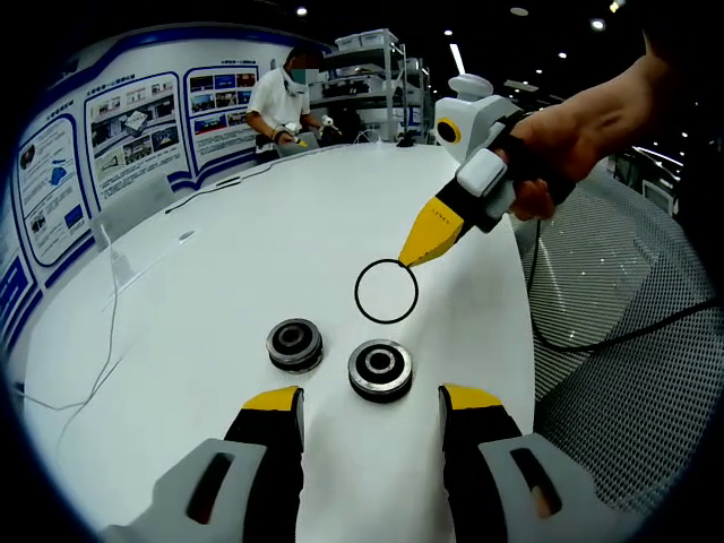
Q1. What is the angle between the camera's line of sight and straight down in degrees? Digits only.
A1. 55

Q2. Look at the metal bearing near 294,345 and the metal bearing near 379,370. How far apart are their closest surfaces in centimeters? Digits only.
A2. 2.6

